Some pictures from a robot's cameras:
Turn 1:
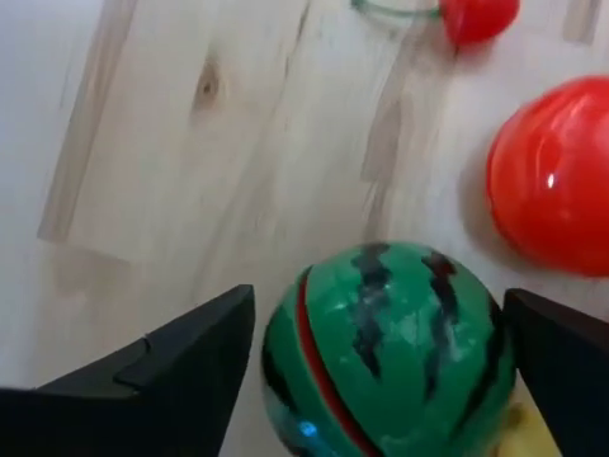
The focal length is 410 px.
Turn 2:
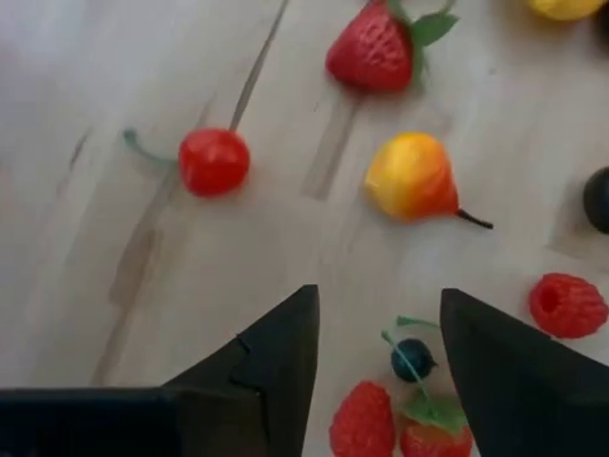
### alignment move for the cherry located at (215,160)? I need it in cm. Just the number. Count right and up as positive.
(-5.4, 3.1)

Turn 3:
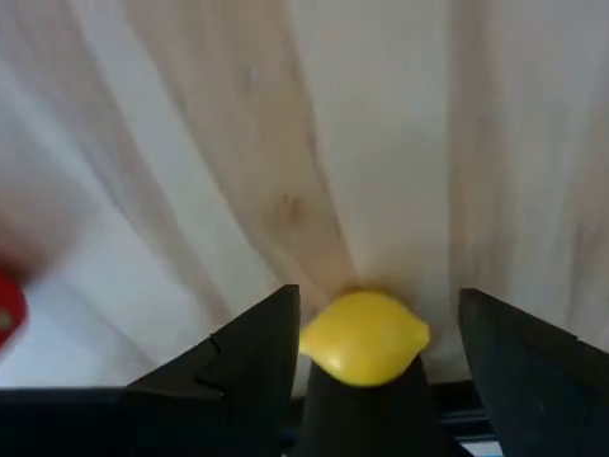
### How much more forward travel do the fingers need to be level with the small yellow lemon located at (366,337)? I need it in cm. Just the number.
5.9

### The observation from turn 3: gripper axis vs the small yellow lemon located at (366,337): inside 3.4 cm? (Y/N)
N.

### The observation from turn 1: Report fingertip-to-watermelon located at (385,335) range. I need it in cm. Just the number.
2.6

